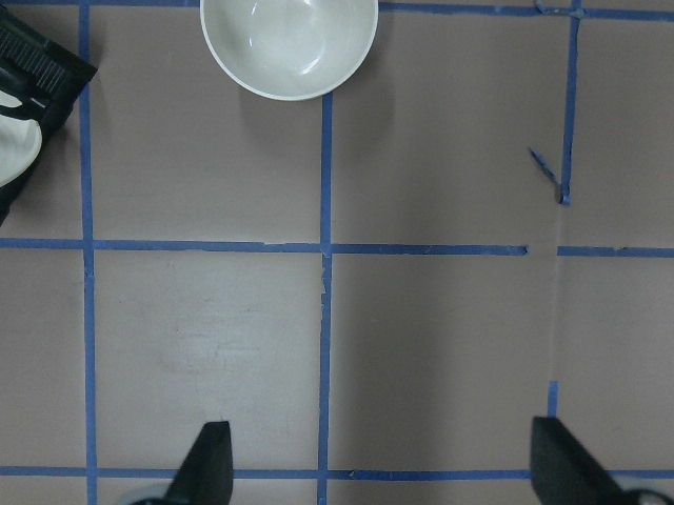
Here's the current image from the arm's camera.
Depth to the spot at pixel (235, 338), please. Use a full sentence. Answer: From the viewpoint of this photo, the spot at pixel (235, 338) is 501 millimetres away.
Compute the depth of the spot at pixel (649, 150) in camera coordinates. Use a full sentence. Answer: The depth of the spot at pixel (649, 150) is 493 millimetres.
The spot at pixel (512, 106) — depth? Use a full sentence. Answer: The distance from the camera to the spot at pixel (512, 106) comes out to 487 millimetres.
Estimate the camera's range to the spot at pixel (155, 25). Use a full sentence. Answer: The camera sees the spot at pixel (155, 25) at a depth of 475 millimetres.
